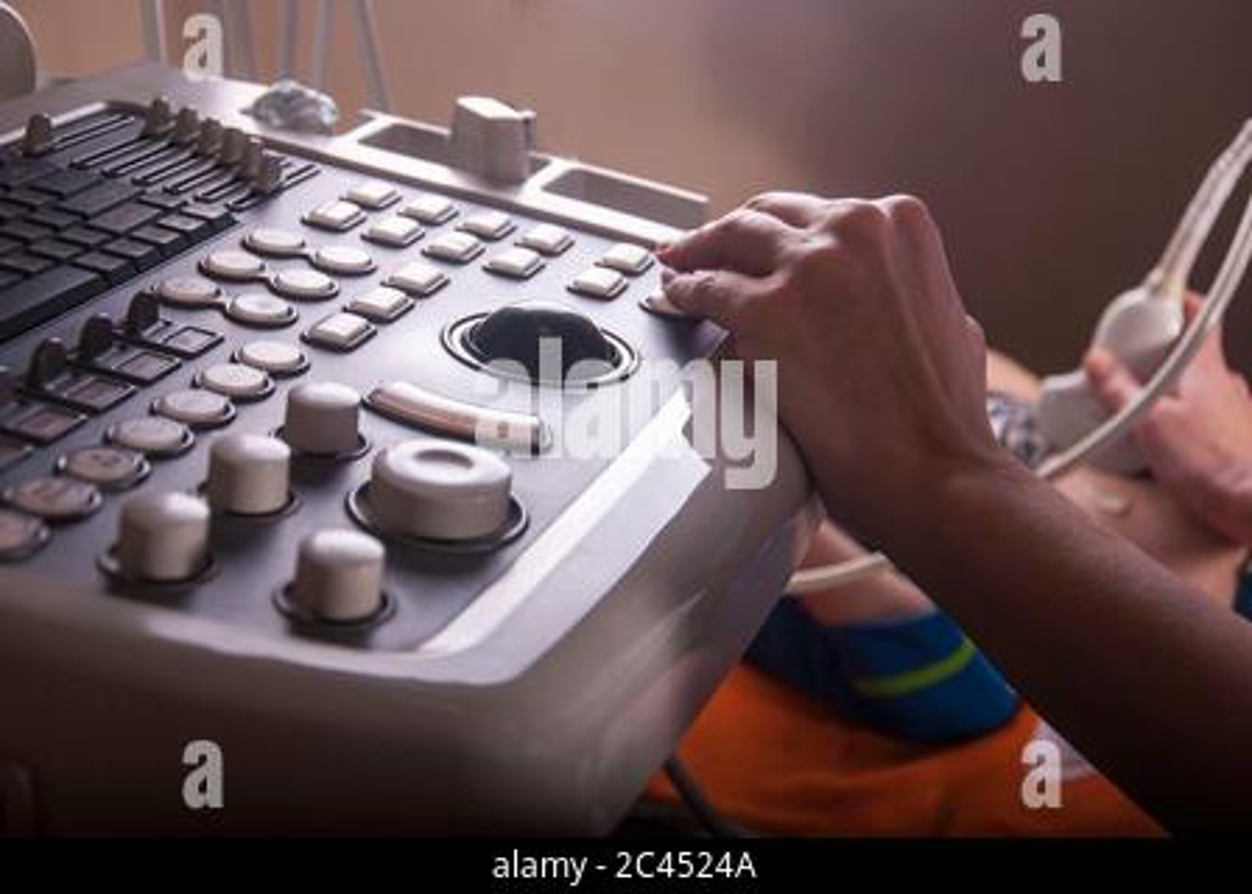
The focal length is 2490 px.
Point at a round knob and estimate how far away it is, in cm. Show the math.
Location: (543, 342)
Endpoints: (470, 331), (613, 353)
Apparent size = √((613 - 470)² + (353 - 331)²) = 145 px
Real size ≈ 4.8 cm
Distance from the camera = focal length · real size / apparent size = 2490 · 4.8 / 145 = 82.4 cm
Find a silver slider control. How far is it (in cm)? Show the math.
Location: (459, 417)
Endpoints: (370, 395), (546, 440)
Apparent size = √((546 - 370)² + (440 - 395)²) = 182 px
Real size ≈ 5.7 cm
Distance from the camera = focal length · real size / apparent size = 2490 · 5.7 / 182 = 78.0 cm
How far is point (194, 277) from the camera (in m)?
0.84
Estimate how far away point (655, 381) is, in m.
0.84
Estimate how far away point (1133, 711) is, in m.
0.83
